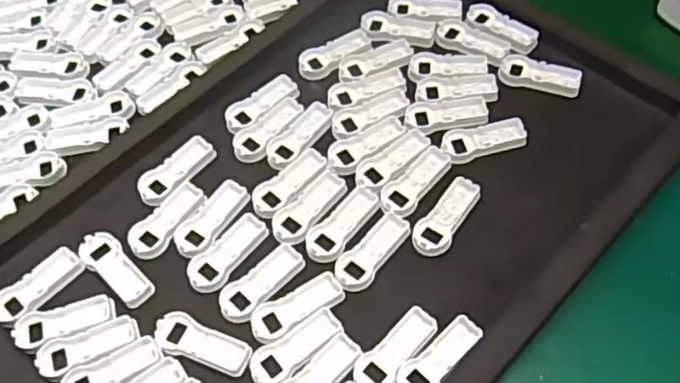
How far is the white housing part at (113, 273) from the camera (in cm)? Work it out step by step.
Edges: (85, 236), (147, 299)
Physical span ≈ 5.4 cm
Span in pixels = √((147 - 85)² + (299 - 236)²) = 88 px
Focal length ≈ 650 px
Distance = focal length · physical span / span in pixels = 650 · 5.4 / 88 = 39.9 cm
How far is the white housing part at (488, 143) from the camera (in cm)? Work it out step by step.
Edges: (440, 149), (527, 132)
Physical span ≈ 5.9 cm
Span in pixels = √((527 - 440)² + (149 - 132)²) = 89 px
Distance = focal length · physical span / span in pixels = 650 · 5.9 / 89 = 43.1 cm
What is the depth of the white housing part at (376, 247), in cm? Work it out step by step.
Edges: (340, 284), (406, 219)
Physical span ≈ 5.6 cm
Span in pixels = √((406 - 340)² + (284 - 219)²) = 93 px
Distance = focal length · physical span / span in pixels = 650 · 5.6 / 93 = 39.1 cm
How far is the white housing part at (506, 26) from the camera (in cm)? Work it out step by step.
Edges: (467, 9), (536, 46)
Physical span ≈ 5.8 cm
Span in pixels = √((536 - 467)² + (46 - 9)²) = 78 px
Distance = focal length · physical span / span in pixels = 650 · 5.8 / 78 = 48.3 cm
